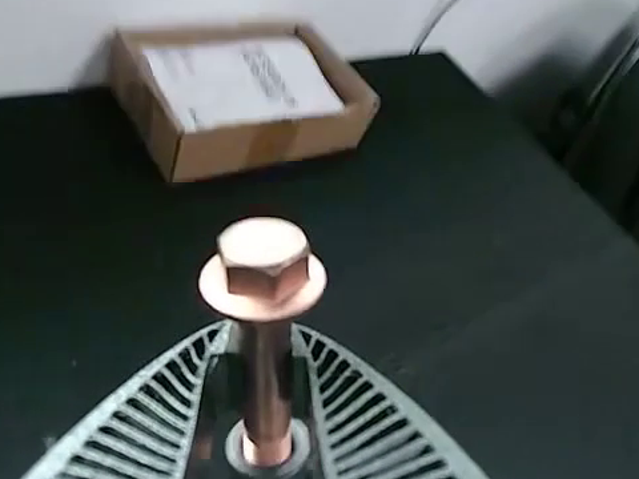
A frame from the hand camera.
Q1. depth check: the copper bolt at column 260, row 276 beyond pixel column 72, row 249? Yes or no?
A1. No

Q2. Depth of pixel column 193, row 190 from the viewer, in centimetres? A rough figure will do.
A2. 45

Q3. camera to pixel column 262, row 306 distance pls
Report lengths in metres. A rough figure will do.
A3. 0.11

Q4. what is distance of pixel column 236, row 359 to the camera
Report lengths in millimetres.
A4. 117

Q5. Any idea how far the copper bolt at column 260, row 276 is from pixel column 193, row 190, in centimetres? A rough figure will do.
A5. 36

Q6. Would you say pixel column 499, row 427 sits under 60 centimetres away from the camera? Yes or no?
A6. Yes

